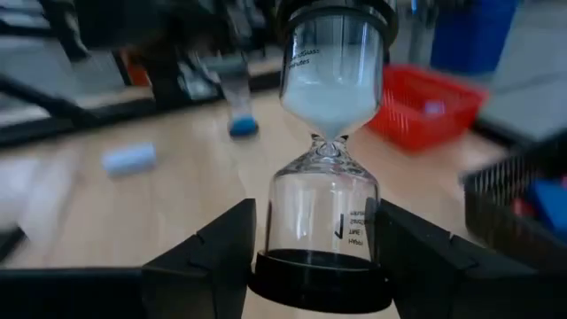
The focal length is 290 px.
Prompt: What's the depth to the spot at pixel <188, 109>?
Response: 0.516 metres

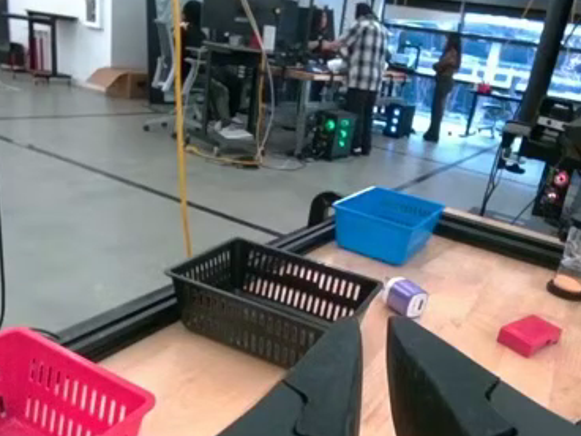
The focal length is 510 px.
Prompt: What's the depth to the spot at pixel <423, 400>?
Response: 0.076 metres

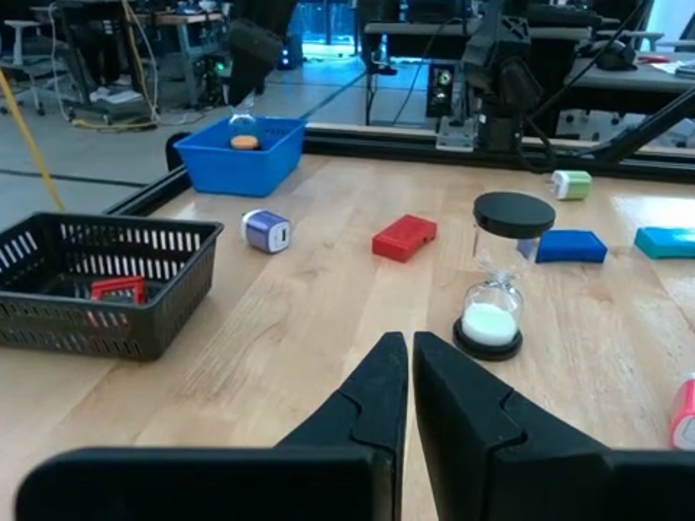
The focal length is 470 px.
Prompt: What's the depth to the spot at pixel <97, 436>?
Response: 0.249 metres

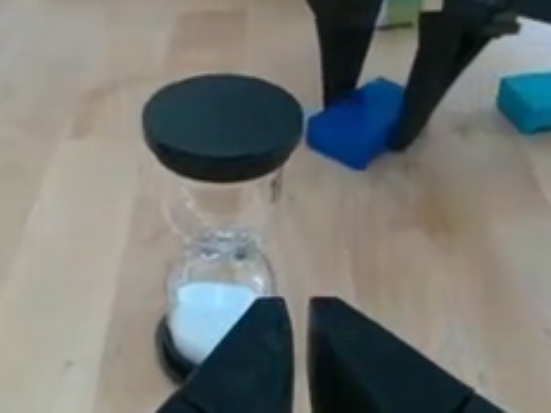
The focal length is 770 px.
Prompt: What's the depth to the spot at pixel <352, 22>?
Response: 0.379 metres

